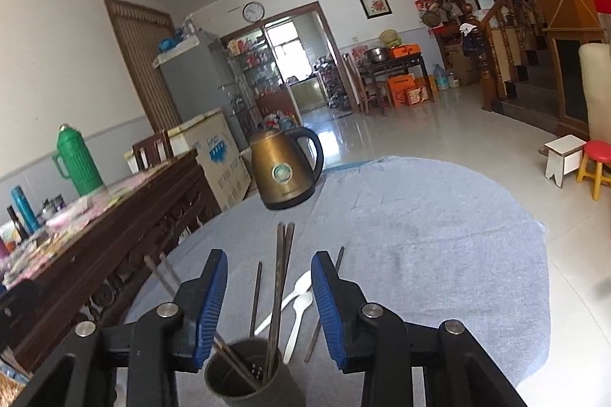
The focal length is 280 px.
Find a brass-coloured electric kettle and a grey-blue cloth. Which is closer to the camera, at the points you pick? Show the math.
Brass-coloured electric kettle: at (285, 175), depth ~ 72.9 cm
Grey-blue cloth: at (437, 243), depth ~ 40.0 cm
Compare the depths: 40.0 < 72.9
Closer to the camera: grey-blue cloth
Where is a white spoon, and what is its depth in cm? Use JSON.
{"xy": [302, 301], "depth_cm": 41.2}
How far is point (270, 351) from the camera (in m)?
0.235
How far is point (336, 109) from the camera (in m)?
4.780
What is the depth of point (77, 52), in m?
1.739
